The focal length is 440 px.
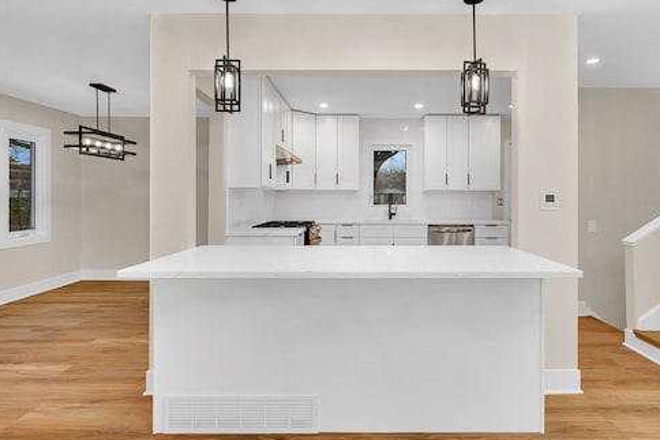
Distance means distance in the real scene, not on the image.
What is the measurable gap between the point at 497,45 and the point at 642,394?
7.81 feet

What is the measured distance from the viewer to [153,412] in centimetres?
246

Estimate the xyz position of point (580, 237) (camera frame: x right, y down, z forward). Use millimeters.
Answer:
(2541, 180, 4305)

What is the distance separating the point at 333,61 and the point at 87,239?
531 cm

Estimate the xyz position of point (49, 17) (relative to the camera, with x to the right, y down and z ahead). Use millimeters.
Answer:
(-1801, -1318, 2936)

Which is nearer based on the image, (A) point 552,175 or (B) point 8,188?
(A) point 552,175

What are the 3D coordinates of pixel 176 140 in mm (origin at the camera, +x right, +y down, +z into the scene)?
(-975, -512, 2895)

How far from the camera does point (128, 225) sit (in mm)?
6576

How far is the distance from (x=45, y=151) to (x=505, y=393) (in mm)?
6062

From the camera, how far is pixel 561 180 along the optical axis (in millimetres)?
2750

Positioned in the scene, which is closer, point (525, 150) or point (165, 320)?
point (165, 320)

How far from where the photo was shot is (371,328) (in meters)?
2.28

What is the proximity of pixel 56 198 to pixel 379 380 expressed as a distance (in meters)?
5.54

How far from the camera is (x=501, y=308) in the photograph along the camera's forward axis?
86.9 inches

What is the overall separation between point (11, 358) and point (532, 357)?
3.74 meters

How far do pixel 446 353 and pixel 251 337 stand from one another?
100 centimetres

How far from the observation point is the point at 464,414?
7.46ft

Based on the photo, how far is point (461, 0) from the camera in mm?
2498

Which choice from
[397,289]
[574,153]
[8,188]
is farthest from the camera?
[8,188]

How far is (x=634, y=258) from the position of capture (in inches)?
134

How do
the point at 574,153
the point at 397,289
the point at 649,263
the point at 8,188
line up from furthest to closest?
the point at 8,188
the point at 649,263
the point at 574,153
the point at 397,289

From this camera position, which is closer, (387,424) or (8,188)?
(387,424)

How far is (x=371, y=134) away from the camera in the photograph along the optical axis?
20.7 feet
